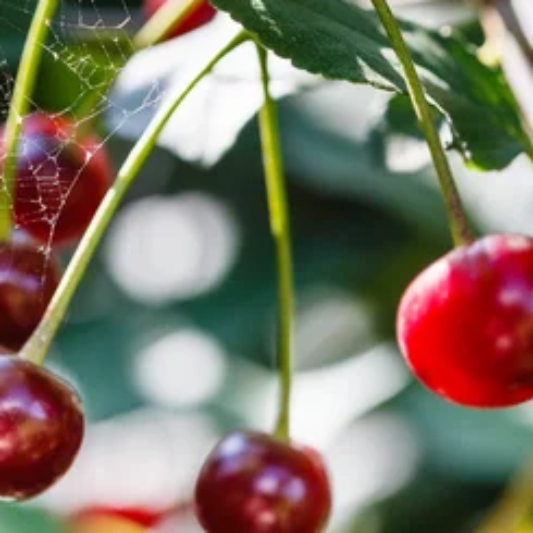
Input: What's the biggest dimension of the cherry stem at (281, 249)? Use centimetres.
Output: 4.5 cm
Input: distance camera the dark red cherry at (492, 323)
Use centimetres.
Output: 21.8 cm
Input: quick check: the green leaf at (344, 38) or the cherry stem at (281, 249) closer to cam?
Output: the green leaf
